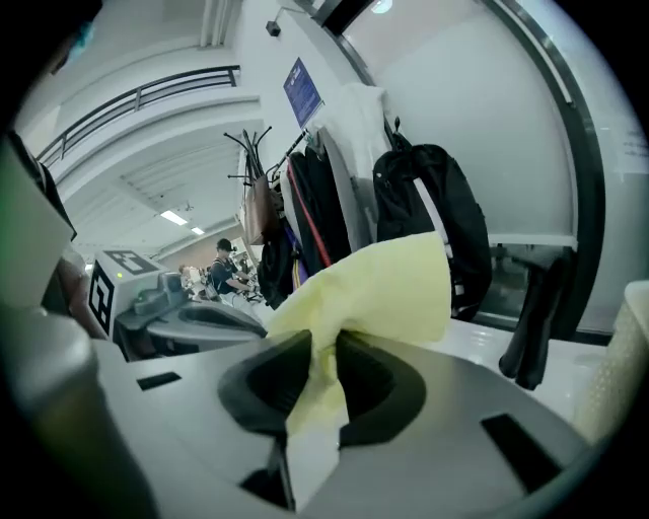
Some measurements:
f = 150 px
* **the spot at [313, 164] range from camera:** 585 millimeters
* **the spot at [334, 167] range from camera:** 492 millimeters
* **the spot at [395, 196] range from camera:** 376 millimeters
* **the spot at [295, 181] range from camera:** 622 millimeters
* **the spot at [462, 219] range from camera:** 292 millimeters
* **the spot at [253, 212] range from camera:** 677 millimeters
